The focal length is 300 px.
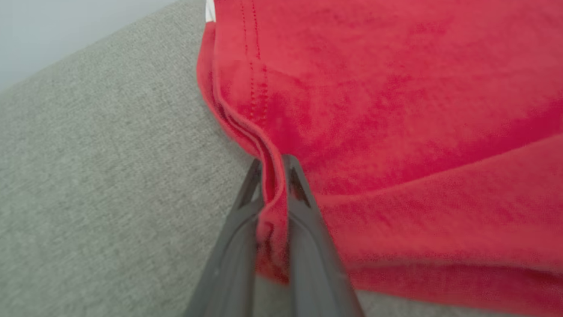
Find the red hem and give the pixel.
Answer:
[270, 208]

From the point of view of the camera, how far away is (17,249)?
0.293 ft

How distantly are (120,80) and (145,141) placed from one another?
3.9 cm

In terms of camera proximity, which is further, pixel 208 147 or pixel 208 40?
pixel 208 40

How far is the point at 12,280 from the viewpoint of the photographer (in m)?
0.085

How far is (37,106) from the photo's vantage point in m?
0.123

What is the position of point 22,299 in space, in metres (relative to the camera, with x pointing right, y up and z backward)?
(-0.075, -0.041, -0.082)

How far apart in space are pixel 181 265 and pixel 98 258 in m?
0.026

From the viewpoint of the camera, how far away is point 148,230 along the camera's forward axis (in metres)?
0.086

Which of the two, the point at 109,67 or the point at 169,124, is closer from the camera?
the point at 169,124

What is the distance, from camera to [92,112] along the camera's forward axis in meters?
0.113

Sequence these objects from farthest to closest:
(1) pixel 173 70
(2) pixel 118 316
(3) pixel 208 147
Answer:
(1) pixel 173 70, (3) pixel 208 147, (2) pixel 118 316

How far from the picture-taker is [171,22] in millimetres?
139

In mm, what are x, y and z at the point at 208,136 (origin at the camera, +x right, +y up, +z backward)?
(-25, 8, -99)

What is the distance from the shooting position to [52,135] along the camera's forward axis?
0.364ft

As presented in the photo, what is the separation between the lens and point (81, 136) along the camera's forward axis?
10.8 centimetres

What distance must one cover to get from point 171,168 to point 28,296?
0.054 meters

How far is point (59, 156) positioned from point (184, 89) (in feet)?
0.172
